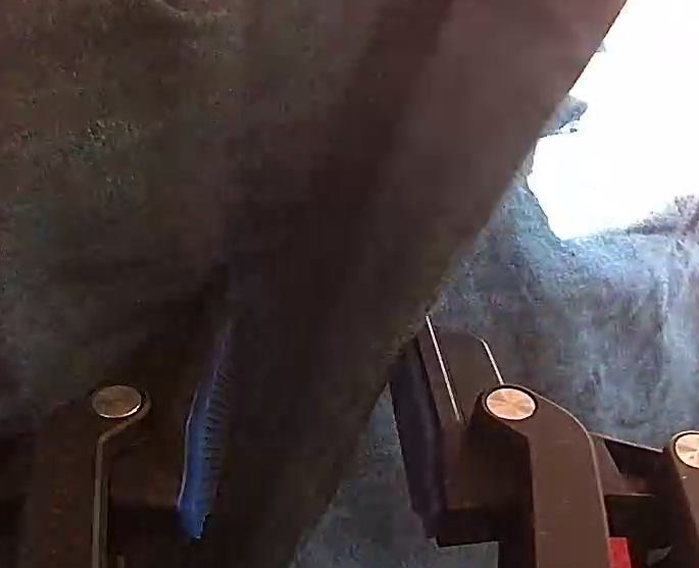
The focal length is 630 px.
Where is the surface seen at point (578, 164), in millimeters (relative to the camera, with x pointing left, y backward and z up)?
(-76, -195, 36)

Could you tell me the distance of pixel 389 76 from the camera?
0.11m

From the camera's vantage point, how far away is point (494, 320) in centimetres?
15.6

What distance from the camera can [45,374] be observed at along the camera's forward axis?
0.289 ft

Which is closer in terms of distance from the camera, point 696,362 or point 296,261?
point 296,261

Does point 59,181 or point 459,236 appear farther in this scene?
point 459,236

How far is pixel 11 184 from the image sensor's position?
0.08 metres

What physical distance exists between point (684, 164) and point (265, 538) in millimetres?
220

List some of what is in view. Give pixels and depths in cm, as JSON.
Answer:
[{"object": "blue denim pants", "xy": [3, 117], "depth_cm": 7.8}]

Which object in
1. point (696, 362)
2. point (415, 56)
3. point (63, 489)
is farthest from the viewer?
point (696, 362)

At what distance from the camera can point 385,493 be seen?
0.13m

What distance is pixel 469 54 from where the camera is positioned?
0.10m

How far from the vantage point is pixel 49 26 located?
0.259 feet

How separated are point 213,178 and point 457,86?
0.04 meters

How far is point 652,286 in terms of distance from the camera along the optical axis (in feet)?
0.62

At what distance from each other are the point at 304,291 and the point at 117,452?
4.3 cm

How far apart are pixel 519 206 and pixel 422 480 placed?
10.6cm

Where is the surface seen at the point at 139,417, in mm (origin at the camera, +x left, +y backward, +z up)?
(27, -79, -19)
